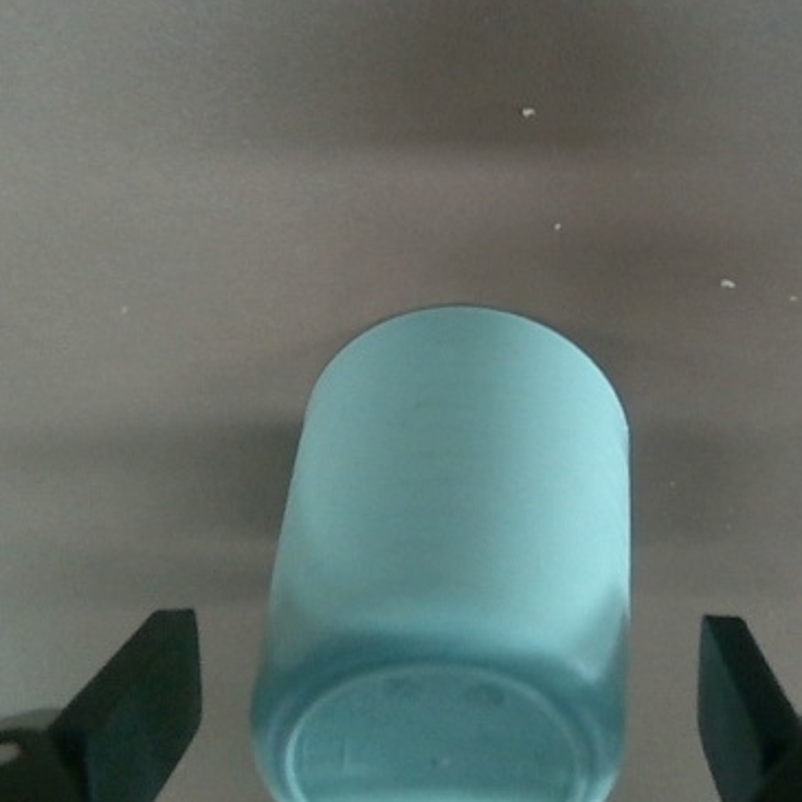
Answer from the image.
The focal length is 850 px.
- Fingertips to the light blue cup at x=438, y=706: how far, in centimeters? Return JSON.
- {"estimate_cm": 4.8}
